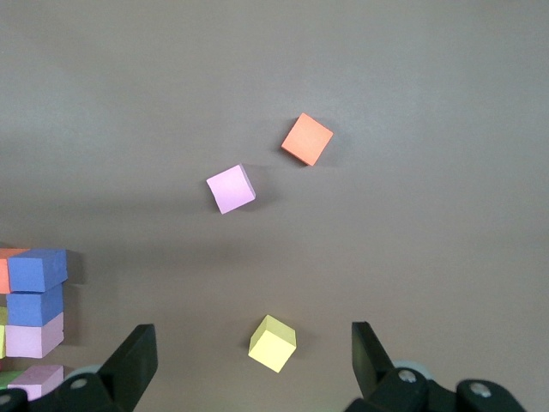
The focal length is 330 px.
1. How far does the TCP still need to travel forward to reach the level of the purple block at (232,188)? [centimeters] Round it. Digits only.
38
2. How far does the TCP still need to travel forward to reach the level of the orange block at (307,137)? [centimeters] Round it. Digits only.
37
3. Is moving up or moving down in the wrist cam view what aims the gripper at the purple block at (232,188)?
up
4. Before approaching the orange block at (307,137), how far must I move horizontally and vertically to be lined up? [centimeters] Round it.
right 6, up 13
